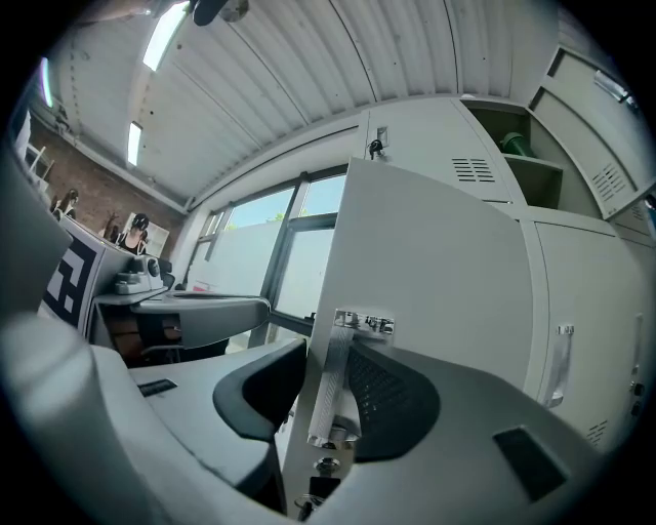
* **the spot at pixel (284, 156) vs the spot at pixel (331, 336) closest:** the spot at pixel (331, 336)
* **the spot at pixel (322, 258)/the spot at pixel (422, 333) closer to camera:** the spot at pixel (422, 333)
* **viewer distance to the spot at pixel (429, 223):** 118 mm
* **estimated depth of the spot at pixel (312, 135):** 1217 mm
